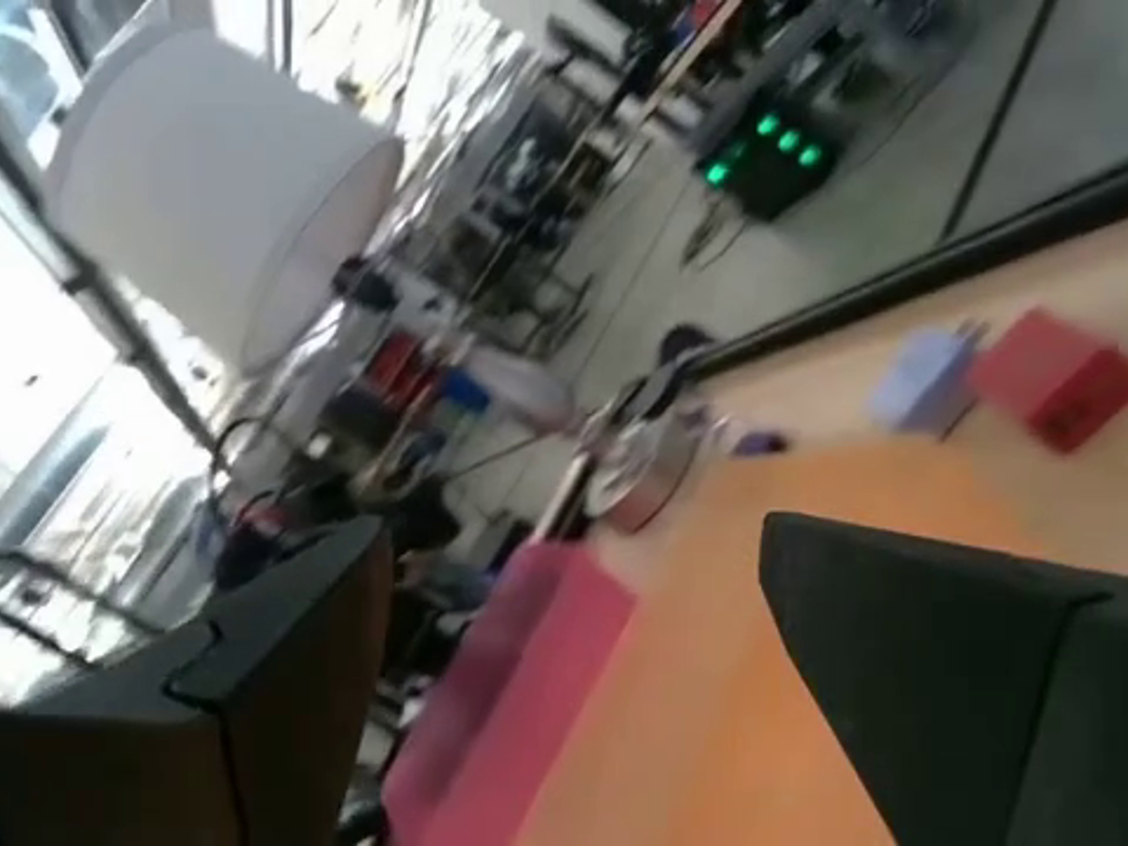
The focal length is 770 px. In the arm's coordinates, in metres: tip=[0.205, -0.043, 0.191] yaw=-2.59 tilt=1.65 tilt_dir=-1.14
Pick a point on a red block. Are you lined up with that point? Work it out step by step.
Red block: at (1051, 374)
Where the gripper would land if lowered vertically: right of the picture
Gap right in the picture ~ 0.110 m (measured in the arm's xy plane; from this camera angle, the point appears left of the landing spot)
Gap up in the picture ~ 0.209 m
Picture right, in the arm's axes = (cos(yaw), sin(yaw)) = (cos(-2.59), sin(-2.59)) = (-0.852, -0.524)
Picture up, in the arm's axes = (-sin(yaw), cos(yaw)) = (0.524, -0.852)
Move = gap right * picture right + gap up * picture up = 0.110 * (-0.852, -0.524) + 0.209 * (0.524, -0.852) = (0.016, -0.236) m
Goal = tip + move = (0.205, -0.043) + (0.016, -0.236) = (0.221, -0.279) m
Length of the move = sqrt(0.016**2 + (-0.236)**2) = 0.237 m
Lined up (within 0.02 m)? 0.237 >= 0.02, so no
